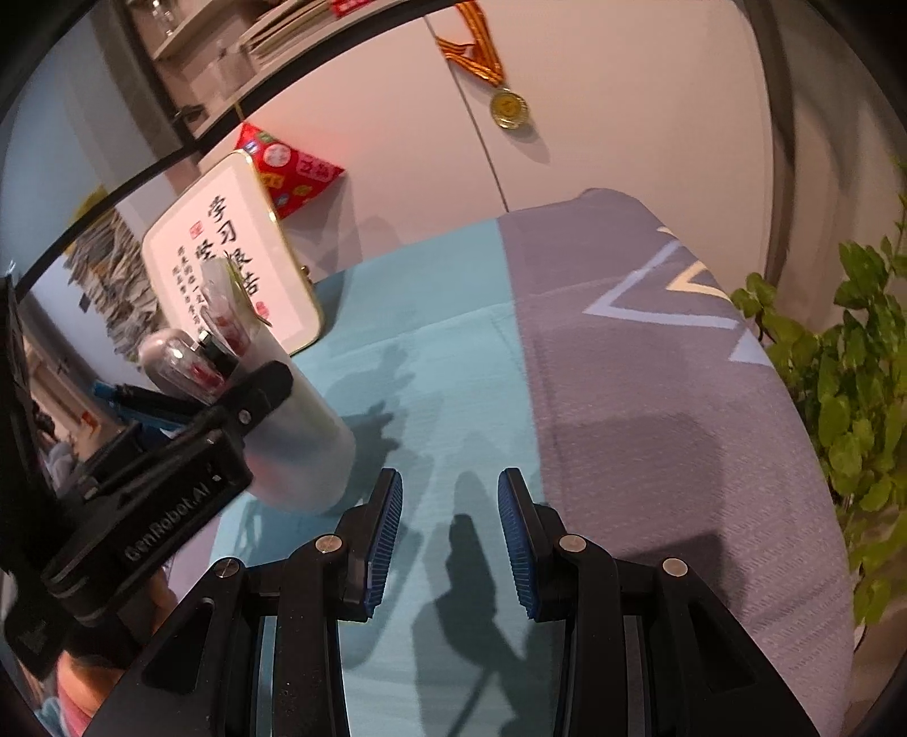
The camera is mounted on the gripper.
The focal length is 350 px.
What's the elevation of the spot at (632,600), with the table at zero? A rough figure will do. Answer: 7 centimeters.
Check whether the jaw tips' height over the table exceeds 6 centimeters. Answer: No.
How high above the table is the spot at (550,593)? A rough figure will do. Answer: 7 centimeters.
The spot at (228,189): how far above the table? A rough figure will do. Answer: 18 centimeters.
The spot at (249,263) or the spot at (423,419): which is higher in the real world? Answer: The spot at (249,263).
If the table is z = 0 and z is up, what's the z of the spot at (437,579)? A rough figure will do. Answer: 0 centimeters.
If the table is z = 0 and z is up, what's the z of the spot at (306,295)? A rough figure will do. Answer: 4 centimeters.
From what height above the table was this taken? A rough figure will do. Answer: 16 centimeters.
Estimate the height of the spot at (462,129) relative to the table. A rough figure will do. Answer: 10 centimeters.
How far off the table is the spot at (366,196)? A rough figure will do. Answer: 5 centimeters.
